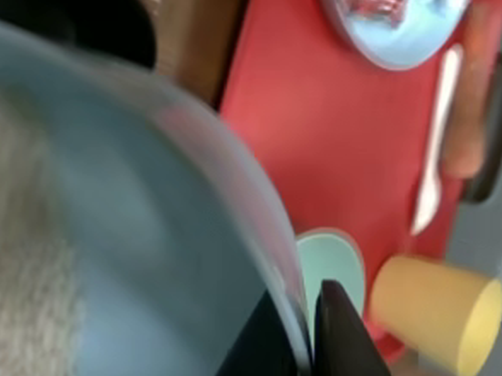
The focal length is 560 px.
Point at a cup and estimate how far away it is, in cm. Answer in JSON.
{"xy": [436, 303], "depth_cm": 39.0}
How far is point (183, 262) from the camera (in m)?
0.114
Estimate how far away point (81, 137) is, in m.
0.116
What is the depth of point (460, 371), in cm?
38.2
